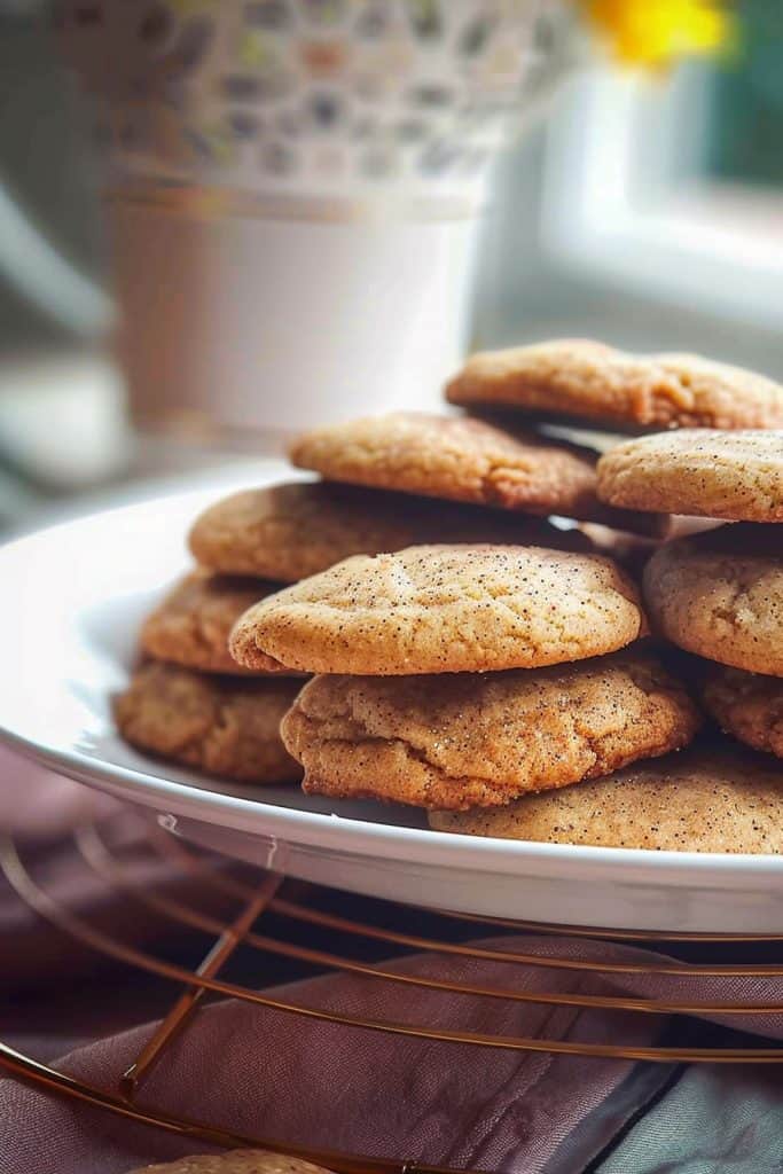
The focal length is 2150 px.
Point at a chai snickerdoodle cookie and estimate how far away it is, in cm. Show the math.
Location: (485, 729)
Endpoints: (288, 746), (693, 712)
Apparent size = √((693 - 288)² + (746 - 712)²) = 406 px
Real size ≈ 7.3 cm
Distance = focal length · real size / apparent size = 2150 · 7.3 / 406 = 38.7 cm
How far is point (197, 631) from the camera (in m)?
0.456
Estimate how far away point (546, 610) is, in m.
0.378
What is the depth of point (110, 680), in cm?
47.3
